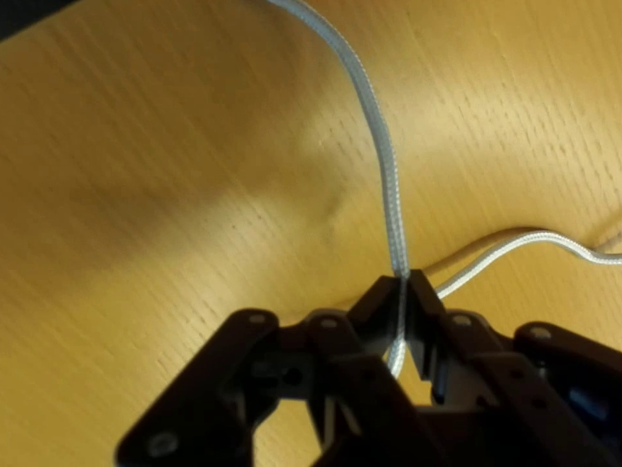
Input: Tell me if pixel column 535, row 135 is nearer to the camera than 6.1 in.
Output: No
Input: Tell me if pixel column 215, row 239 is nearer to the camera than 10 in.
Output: Yes
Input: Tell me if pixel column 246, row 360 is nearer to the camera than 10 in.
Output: Yes
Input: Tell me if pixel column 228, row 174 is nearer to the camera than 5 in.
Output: No
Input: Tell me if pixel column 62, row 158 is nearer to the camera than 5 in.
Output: No
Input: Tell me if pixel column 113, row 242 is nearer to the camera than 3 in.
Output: No
